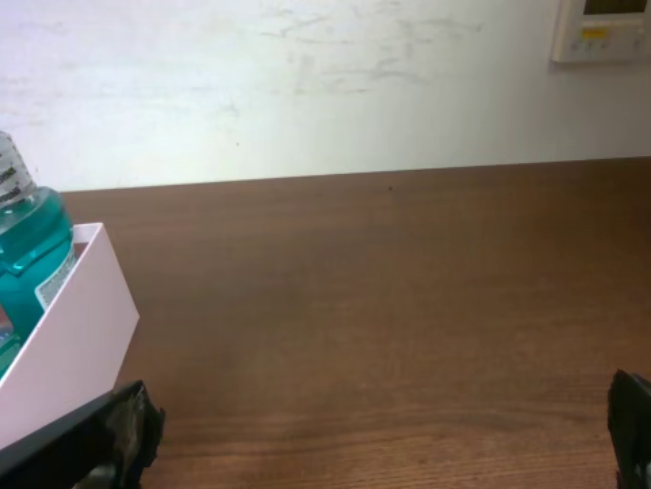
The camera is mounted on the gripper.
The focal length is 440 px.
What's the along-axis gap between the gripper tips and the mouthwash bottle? 0.144 metres from the fingertips.
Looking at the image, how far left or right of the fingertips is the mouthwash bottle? About 0.190 metres to the left.
